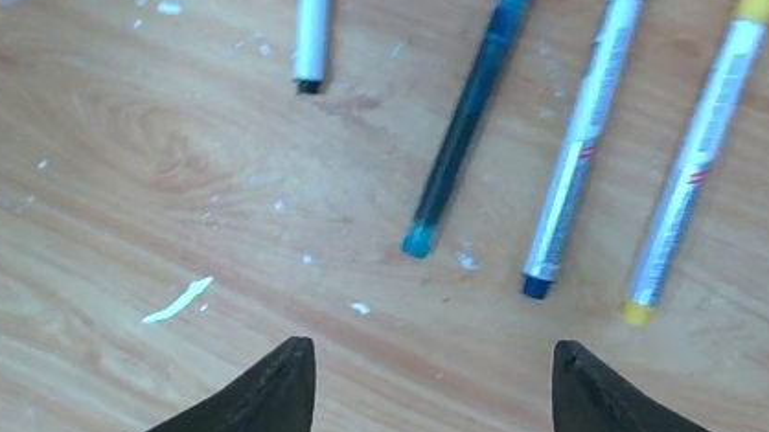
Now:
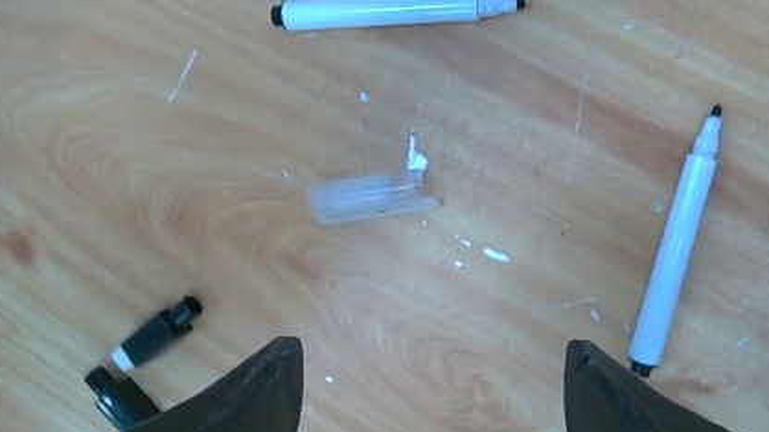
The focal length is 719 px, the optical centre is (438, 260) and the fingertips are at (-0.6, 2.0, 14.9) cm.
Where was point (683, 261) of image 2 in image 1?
out of view
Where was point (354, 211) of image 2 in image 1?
out of view
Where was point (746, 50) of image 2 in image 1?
out of view
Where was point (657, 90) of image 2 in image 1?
out of view
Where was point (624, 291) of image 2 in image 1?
[287, 22]
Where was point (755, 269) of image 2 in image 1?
out of view
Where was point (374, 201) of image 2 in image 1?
out of view
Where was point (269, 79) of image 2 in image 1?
out of view
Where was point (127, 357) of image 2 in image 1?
out of view
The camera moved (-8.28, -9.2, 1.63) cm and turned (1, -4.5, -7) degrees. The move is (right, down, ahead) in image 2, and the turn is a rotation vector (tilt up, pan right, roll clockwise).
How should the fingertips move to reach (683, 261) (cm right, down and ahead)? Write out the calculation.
Same point in image 1: out of view, so can't triangulate
Estimated depth ≈ 21.9 cm
Right of the camera = (x − centre x) × depth / focal length = (683 − 438) × 21.9 / 719 = 7.5 cm
Down from the camera = (y − centre y) × depth / focal length = (261 − 260) × 21.9 / 719 = 0.0 cm
From the fingertips = (right, down, depth) − fingertips = (7.5, 0.0, 21.9) − (-0.6, 2.0, 14.9) = (8.1, -2.0, 7.0) cm
Between the fingers? no
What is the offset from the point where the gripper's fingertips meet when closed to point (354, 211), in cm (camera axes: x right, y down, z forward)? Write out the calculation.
Same point in image 1: out of view, so can't triangulate
Estimated depth ≈ 24.5 cm
Right of the camera = (x − centre x) × depth / focal length = (354 − 438) × 24.5 / 719 = -2.9 cm
Down from the camera = (y − centre y) × depth / focal length = (211 − 260) × 24.5 / 719 = -1.7 cm
From the fingertips = (right, down, depth) − fingertips = (-2.9, -1.7, 24.5) − (-0.6, 2.0, 14.9) = (-2.3, -3.7, 9.6) cm
Between the fingers? no
